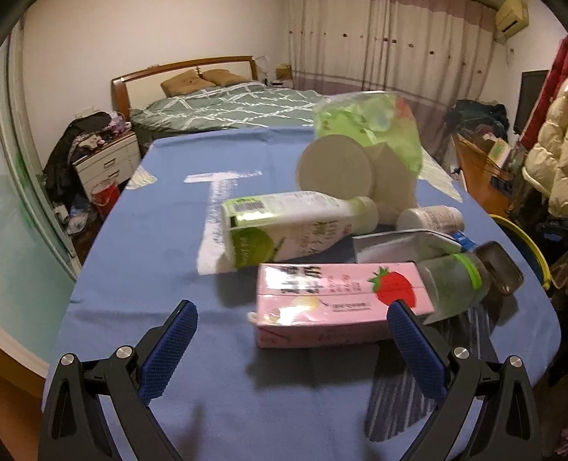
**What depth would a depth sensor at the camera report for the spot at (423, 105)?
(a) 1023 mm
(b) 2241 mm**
b

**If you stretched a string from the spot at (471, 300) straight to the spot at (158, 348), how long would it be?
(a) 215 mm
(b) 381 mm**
a

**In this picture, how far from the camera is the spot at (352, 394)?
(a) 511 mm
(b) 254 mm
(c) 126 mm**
c

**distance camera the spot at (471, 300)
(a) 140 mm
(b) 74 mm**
a

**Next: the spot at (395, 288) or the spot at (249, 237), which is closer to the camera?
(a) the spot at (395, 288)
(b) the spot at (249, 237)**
a

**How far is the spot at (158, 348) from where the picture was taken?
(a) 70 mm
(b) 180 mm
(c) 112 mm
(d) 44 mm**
a

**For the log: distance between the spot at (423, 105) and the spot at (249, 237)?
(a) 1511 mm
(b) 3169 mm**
b

